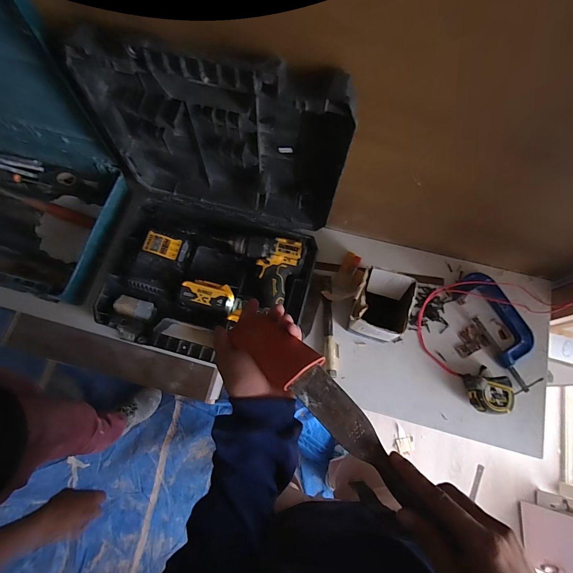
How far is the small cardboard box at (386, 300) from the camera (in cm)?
66.6
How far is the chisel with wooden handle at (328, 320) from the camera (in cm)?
70.0
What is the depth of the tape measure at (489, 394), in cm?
64.0
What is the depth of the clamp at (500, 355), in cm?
67.7
